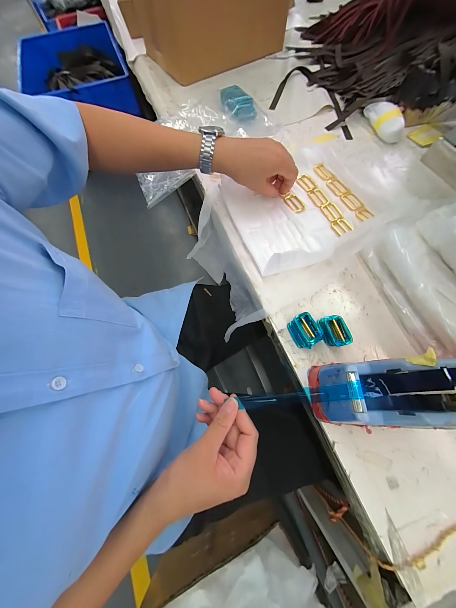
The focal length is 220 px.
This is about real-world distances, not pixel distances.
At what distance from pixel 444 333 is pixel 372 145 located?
0.462 m

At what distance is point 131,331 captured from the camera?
0.892ft

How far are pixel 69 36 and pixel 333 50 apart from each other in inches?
86.73

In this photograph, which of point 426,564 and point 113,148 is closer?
point 426,564

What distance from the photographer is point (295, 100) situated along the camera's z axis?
584 mm

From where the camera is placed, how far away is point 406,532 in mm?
248

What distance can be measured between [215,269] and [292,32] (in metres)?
0.904

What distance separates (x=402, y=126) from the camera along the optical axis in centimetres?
48.6

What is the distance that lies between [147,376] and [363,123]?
0.729 metres

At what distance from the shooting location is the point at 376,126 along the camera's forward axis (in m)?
0.504

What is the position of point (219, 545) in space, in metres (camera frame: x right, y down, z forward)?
(-0.024, 0.665, 0.599)

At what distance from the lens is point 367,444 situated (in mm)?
286

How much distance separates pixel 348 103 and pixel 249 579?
1.167 meters

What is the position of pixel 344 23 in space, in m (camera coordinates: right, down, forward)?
(0.353, -0.849, 0.657)

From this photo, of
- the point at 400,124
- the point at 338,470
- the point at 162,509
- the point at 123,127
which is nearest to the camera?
the point at 162,509

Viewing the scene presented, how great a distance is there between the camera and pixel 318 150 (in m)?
0.461

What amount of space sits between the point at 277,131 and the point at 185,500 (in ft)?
2.163

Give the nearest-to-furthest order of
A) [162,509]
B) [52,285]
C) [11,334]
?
1. [11,334]
2. [52,285]
3. [162,509]

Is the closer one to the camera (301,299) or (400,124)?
(301,299)

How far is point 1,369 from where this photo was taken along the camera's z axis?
150 mm

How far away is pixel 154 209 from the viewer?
53.14 inches

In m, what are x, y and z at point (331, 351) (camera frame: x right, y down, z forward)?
(0.158, 0.073, 0.331)

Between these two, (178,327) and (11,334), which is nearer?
(11,334)
